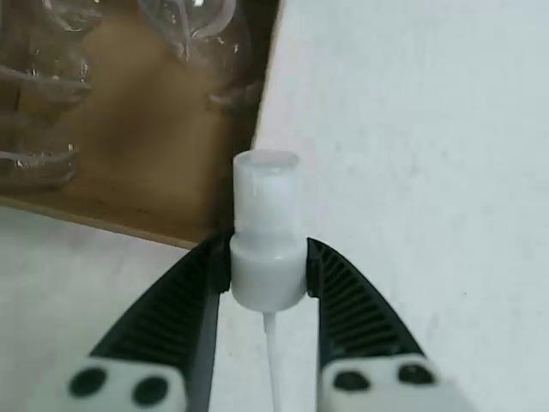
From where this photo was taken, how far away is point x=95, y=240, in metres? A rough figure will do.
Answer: 0.25 metres
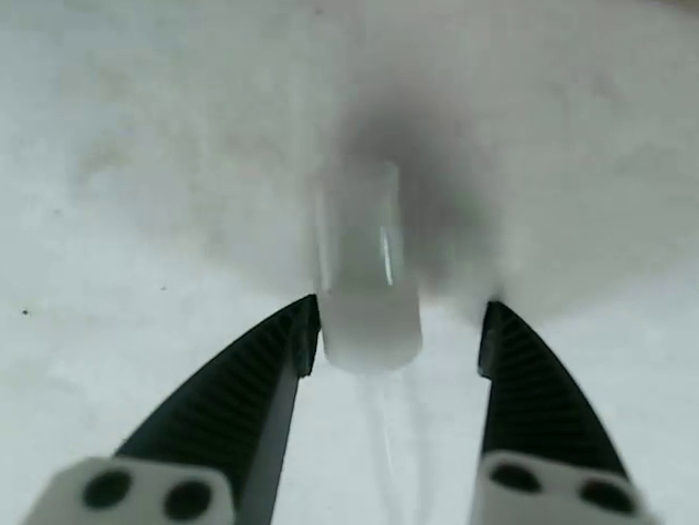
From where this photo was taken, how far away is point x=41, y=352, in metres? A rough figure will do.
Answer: 0.18 metres
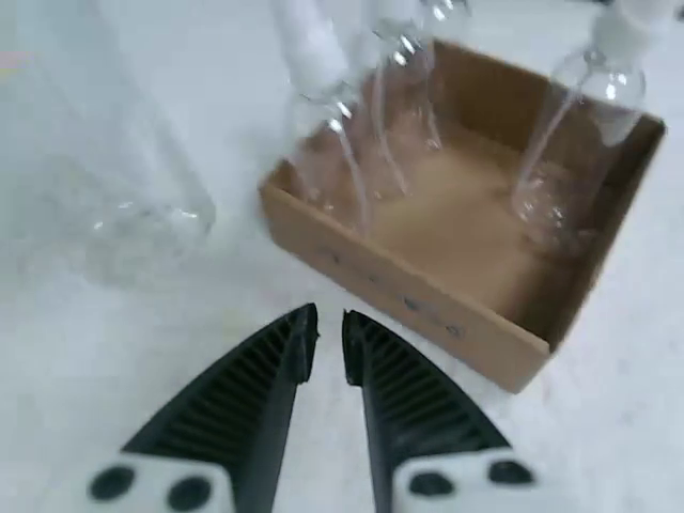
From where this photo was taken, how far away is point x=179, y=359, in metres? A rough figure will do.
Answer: 0.25 metres
